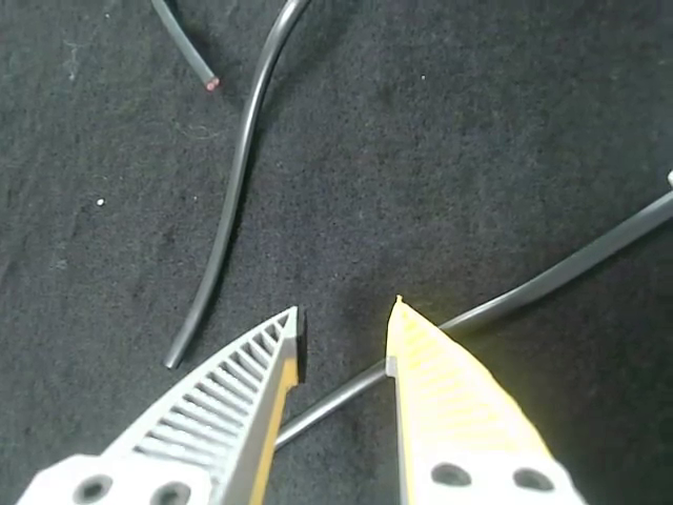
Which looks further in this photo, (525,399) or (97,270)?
(97,270)

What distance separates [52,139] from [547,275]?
0.165m

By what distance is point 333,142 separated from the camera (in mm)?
138

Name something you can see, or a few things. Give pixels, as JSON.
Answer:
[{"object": "black cable", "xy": [530, 290]}]

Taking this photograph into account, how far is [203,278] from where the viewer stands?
0.491 ft

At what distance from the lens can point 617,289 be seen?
0.376ft

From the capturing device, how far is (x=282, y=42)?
0.136 metres

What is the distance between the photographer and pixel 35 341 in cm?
17.0

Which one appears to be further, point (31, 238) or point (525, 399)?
point (31, 238)

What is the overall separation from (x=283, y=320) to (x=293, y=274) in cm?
2.4

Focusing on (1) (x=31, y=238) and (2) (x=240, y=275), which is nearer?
(2) (x=240, y=275)

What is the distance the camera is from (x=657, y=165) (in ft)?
0.371

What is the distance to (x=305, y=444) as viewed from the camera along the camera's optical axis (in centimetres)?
13.9

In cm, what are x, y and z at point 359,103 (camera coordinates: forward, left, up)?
(13.6, -1.0, 4.0)

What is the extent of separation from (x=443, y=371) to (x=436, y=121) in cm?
6.7

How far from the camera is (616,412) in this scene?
0.114m

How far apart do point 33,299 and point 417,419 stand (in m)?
0.147

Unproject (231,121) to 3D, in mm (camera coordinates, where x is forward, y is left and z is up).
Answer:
(148, 29, 38)
